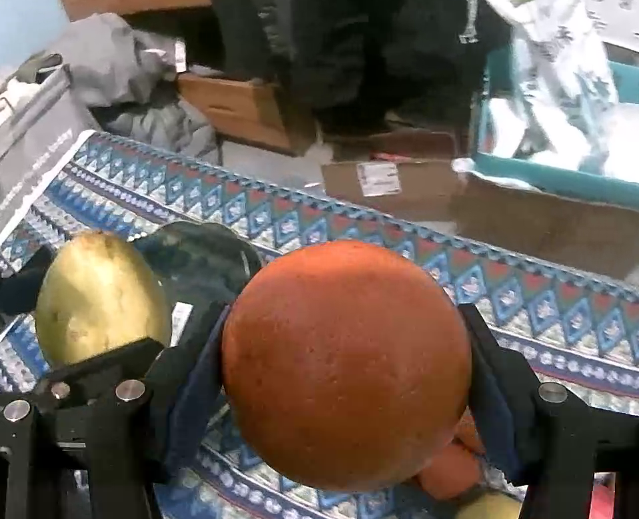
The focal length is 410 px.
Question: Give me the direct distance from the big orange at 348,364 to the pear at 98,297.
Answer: 11.4 centimeters

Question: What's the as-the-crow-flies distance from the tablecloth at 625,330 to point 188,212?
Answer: 49.1 centimeters

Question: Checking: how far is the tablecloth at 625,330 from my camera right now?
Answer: 29.1 centimeters

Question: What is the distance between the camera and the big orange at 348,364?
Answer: 7.6 centimeters

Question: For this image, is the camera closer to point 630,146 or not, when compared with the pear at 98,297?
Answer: nope

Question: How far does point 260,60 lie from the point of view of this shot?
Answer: 64.9 centimeters

